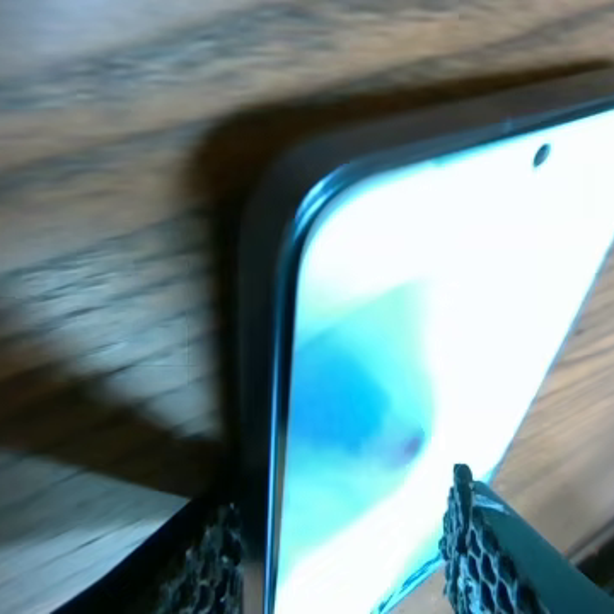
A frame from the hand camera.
TCP vertical move in camera frame for the phone at column 435, row 220:
up
left/right shift for the phone at column 435, row 220:
right 1.1 cm
depth to the phone at column 435, row 220:
6.9 cm
